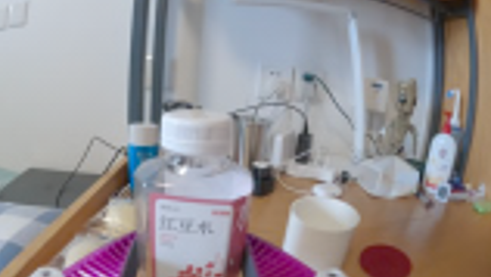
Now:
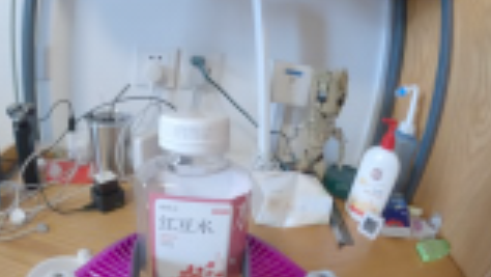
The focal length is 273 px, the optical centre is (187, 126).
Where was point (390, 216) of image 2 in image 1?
[453, 185]
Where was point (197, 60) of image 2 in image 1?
[308, 77]
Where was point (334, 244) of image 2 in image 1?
[421, 207]
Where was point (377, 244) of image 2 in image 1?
[448, 205]
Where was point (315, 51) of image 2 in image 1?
[387, 69]
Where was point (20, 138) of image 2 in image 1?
hidden
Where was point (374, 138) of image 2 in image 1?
[430, 137]
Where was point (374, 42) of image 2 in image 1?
[424, 60]
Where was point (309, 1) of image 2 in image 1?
[380, 30]
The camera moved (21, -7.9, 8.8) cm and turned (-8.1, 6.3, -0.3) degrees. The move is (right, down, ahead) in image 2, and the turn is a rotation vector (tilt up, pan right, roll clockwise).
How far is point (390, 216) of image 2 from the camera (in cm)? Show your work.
In image 1: (453, 185)
Lens distortion: too large to triangulate
Depth by eye ≈ 37.4 cm
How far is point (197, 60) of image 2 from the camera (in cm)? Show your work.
In image 1: (308, 77)
Lens distortion: too large to triangulate
Depth by eye ≈ 53.1 cm
